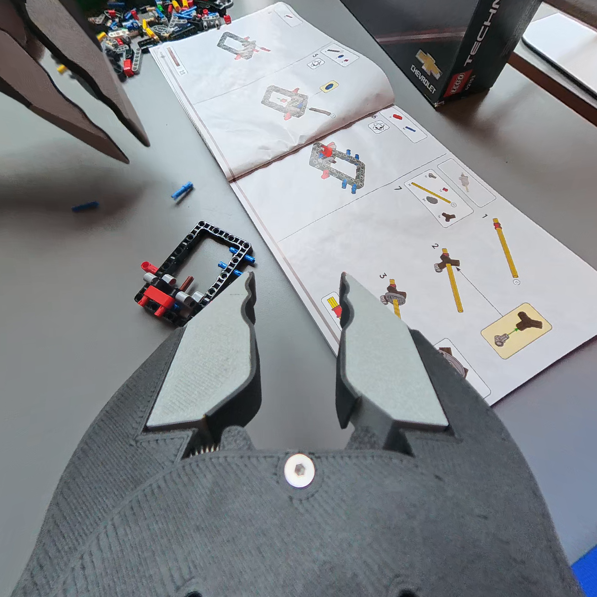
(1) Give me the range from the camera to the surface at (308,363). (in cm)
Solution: 18.1 centimetres
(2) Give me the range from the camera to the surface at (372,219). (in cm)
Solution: 21.4 centimetres
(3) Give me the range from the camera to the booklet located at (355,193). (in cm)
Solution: 22.4 centimetres
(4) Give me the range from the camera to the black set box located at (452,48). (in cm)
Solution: 22.3 centimetres
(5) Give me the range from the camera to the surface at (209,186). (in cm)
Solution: 24.5 centimetres
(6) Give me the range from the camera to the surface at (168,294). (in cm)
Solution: 19.1 centimetres
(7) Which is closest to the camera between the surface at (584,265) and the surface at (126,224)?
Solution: the surface at (584,265)
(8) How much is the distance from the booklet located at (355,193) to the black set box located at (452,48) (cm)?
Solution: 15.4 centimetres
